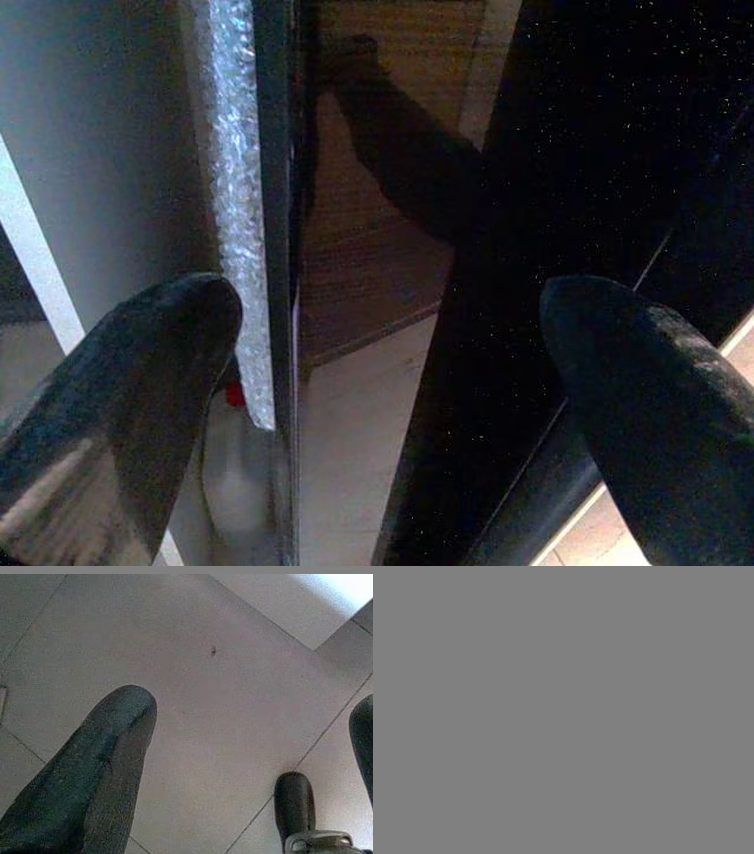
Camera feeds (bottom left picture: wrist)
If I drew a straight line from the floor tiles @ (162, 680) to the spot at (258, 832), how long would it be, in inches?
approximately 13.0 inches
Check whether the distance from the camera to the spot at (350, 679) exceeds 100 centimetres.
nope
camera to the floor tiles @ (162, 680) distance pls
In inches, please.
approximately 27.7 inches
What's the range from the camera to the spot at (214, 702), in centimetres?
approximately 68.0 centimetres
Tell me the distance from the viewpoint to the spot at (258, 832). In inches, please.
approximately 26.1 inches
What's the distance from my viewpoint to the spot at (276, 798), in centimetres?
approximately 64.5 centimetres
